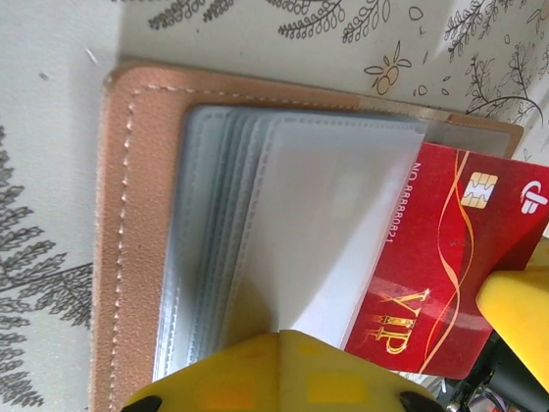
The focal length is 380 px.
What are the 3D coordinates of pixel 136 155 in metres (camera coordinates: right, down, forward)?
(-0.023, -0.008, 0.063)

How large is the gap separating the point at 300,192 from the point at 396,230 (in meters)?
0.051

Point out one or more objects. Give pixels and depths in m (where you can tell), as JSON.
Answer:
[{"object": "red VIP credit card", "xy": [451, 260], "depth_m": 0.125}, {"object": "clear sleeve", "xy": [328, 231]}]

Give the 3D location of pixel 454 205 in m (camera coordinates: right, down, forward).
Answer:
(0.055, 0.000, 0.117)

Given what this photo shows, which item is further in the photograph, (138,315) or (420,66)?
(420,66)

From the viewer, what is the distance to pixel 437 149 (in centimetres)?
10.9

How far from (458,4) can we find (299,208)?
78 millimetres

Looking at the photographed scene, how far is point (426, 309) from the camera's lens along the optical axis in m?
0.132

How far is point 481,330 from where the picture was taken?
0.138 meters

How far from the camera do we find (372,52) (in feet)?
0.305

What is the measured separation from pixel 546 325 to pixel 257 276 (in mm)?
92

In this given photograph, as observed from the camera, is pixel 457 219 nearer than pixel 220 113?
No

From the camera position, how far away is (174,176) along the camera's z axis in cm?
6.9

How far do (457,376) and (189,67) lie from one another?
0.150 m

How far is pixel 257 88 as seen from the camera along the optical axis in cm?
7.3

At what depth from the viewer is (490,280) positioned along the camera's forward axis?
0.127 meters

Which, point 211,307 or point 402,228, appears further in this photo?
point 402,228

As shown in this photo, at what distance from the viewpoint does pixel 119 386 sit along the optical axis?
82mm
